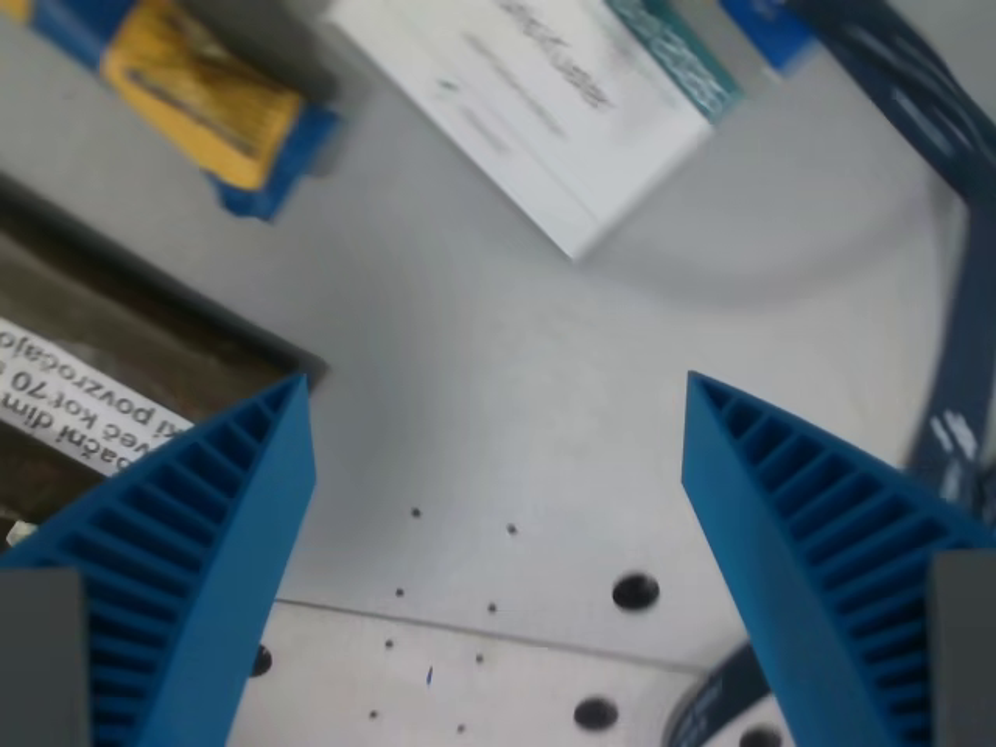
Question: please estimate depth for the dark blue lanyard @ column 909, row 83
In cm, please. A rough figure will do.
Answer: Approximately 28 centimeters.

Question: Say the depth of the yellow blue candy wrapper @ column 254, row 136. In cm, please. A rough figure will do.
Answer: Approximately 26 centimeters.

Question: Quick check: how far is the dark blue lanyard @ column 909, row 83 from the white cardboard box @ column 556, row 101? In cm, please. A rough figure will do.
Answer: Approximately 10 centimeters.

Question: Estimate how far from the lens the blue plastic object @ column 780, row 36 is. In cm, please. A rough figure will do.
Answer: Approximately 28 centimeters.

